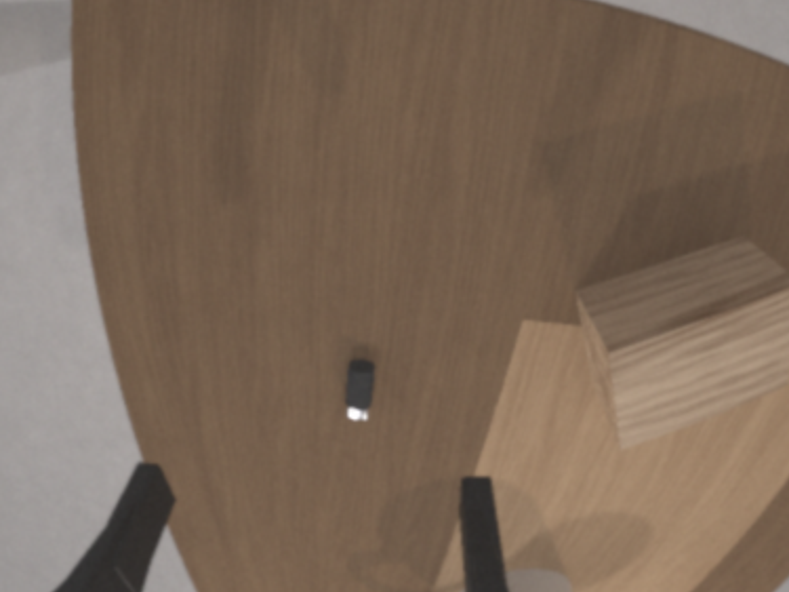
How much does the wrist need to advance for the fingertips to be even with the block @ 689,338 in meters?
0.032

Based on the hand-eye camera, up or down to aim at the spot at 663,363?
up

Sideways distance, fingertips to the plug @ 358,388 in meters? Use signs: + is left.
-0.008

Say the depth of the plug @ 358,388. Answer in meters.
0.191

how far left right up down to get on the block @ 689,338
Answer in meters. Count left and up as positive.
-0.117, +0.028

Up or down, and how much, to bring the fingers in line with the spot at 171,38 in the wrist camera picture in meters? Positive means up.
+0.117

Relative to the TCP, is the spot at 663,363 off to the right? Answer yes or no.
Yes

